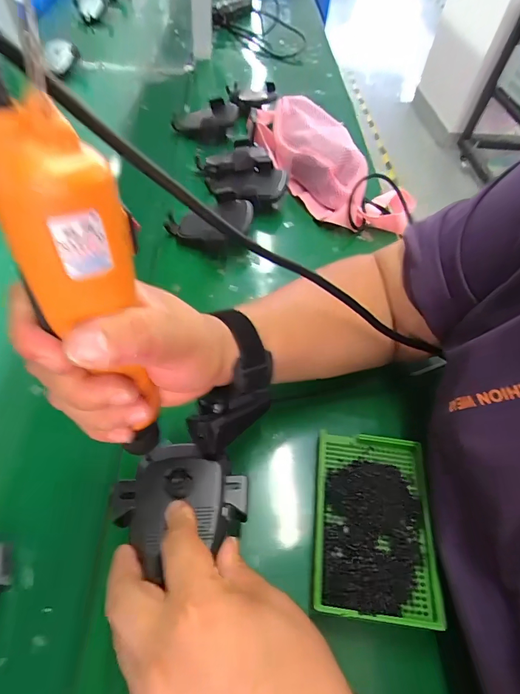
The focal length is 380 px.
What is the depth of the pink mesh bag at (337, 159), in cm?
60.4
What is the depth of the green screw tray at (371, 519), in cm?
31.4
